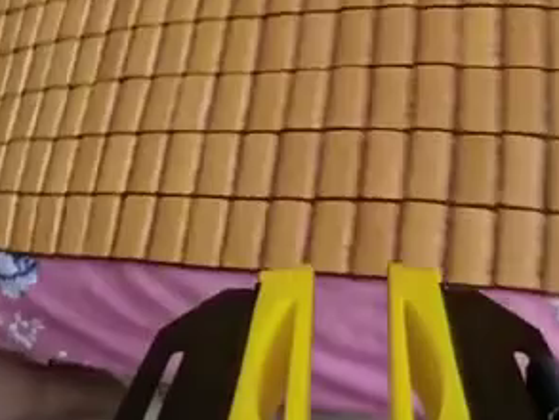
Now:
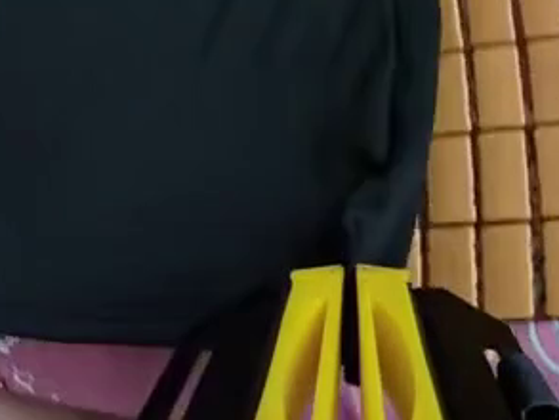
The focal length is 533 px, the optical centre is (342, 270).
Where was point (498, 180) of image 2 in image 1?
out of view
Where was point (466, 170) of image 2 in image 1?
out of view
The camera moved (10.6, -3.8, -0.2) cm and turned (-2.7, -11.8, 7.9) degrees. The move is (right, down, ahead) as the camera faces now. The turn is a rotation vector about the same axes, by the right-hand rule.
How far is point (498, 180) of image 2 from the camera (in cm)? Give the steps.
In image 1: out of view, so can't triangulate
Depth ≈ 21.0 cm
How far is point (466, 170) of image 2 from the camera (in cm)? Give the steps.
In image 1: out of view, so can't triangulate
Depth ≈ 21.6 cm
